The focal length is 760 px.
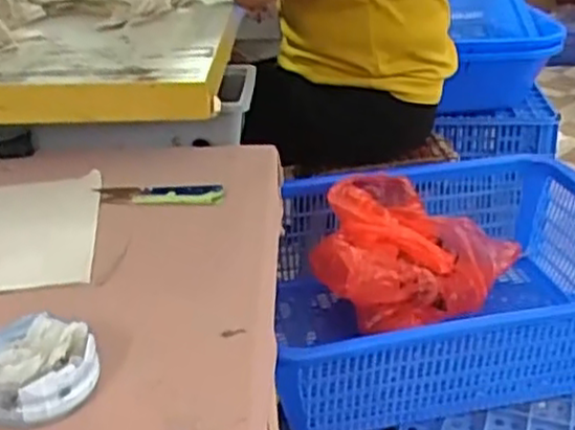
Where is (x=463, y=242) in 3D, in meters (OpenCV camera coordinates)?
(0.228, 0.035, 0.975)

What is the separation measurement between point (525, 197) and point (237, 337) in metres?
0.75

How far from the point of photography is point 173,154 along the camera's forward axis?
0.78 metres

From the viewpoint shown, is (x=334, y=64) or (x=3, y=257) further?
(x=334, y=64)

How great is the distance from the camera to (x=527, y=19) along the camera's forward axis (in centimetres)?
172.4

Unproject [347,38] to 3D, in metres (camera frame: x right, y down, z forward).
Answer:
(0.087, -0.258, 1.101)

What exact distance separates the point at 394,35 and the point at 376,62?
4.6 cm

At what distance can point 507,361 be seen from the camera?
83.2 centimetres

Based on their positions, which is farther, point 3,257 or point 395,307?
point 395,307

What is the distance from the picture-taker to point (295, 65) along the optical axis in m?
1.13

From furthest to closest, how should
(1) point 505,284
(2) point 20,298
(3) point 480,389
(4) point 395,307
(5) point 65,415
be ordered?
(1) point 505,284 > (4) point 395,307 > (3) point 480,389 > (2) point 20,298 > (5) point 65,415

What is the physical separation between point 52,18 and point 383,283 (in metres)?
0.50

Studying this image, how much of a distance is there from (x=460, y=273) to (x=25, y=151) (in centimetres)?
54.6

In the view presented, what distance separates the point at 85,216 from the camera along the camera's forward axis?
0.64m

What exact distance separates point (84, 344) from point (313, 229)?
27.33 inches

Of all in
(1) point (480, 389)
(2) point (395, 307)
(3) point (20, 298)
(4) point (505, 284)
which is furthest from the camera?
(4) point (505, 284)

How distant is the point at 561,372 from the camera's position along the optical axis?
87.9 centimetres

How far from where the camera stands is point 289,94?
1.17m

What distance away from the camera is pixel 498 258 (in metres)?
0.98

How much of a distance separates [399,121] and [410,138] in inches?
1.66

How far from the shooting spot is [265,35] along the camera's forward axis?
9.040 ft

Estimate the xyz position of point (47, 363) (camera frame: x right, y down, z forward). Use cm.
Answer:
(-13.4, 8.3, 42.9)

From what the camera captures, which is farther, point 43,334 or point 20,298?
point 20,298
